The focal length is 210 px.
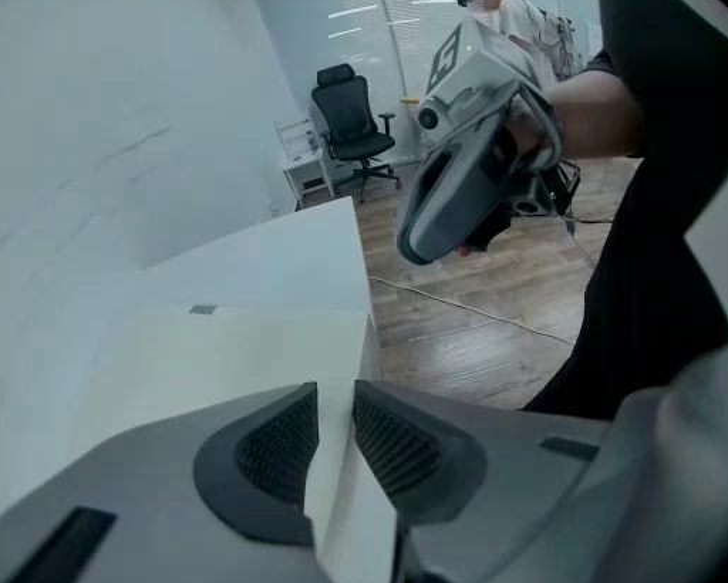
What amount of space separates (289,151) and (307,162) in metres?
0.370

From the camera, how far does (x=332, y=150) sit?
1.740 metres

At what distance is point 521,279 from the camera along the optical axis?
1.063 m

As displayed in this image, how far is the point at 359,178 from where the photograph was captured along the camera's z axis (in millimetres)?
2158

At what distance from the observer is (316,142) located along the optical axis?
6.211ft

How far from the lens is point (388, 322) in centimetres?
108.2

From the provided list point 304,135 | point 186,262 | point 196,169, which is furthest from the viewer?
point 304,135

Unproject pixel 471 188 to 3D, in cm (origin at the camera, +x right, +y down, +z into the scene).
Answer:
(5.9, -5.4, 10.5)

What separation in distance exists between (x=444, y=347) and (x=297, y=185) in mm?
2081

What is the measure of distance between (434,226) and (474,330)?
992 mm

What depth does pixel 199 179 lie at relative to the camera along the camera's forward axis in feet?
2.203

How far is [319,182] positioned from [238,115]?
1.258 metres

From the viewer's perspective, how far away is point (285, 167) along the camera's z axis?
1804 mm

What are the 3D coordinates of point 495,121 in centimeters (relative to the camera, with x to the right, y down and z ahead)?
(8.2, -9.8, 9.8)

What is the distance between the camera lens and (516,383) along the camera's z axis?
2.572ft

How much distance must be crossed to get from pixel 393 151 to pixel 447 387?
235.8cm

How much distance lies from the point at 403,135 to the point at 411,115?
23.4 cm

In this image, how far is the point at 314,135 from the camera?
184.9 cm

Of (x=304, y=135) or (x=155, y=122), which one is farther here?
(x=304, y=135)

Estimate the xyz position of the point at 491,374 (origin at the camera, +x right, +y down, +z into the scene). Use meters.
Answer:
(0.536, 0.348, 0.832)

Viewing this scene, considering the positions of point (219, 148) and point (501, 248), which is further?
point (501, 248)

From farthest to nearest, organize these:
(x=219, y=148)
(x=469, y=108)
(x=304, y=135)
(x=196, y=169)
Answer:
(x=304, y=135) > (x=219, y=148) > (x=196, y=169) > (x=469, y=108)

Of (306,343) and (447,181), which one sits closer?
(447,181)
